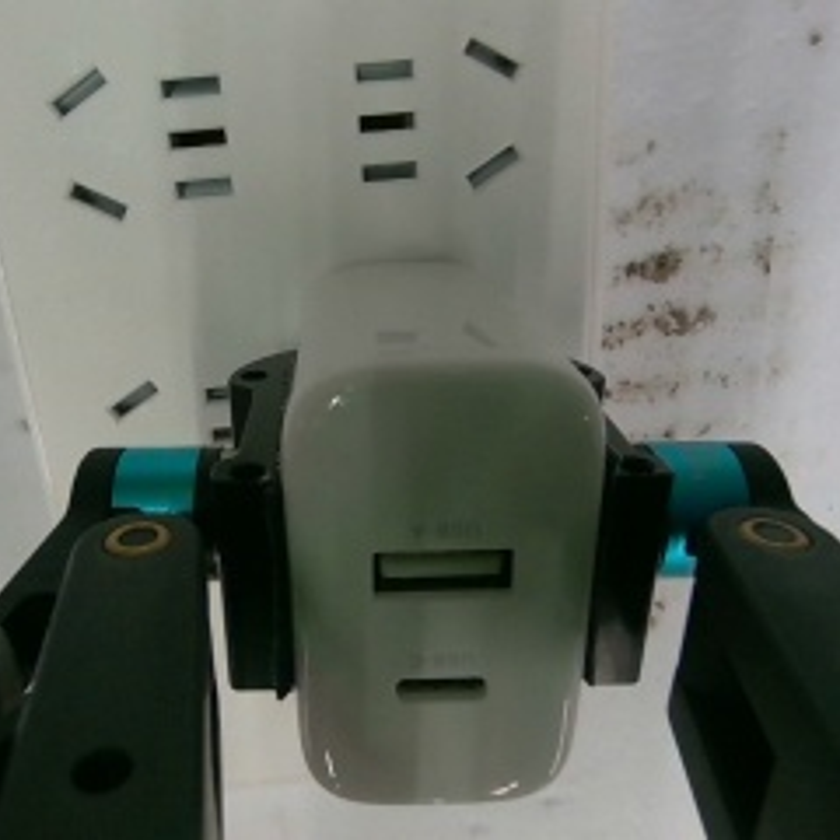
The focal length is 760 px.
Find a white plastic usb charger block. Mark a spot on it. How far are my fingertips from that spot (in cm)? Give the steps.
Where the fingertips would meet: pixel (395, 463), depth ≈ 11.2 cm
White plastic usb charger block: pixel (442, 421), depth ≈ 7.1 cm
Forward = object depth - fingertip depth = 7.1 - 11.2 = -4.1 cm
Right of the fingertips ≈ 0.1 cm
Down from the fingertips ≈ -0.6 cm
Straight-line distance = sqrt(forward^2 + right^2 + down^2) = sqrt((-4.1)^2 + 0.1^2 + (-0.6)^2) = 4.1 cm
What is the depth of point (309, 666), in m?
0.082
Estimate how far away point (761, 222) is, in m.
0.138
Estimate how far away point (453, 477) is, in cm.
7.3
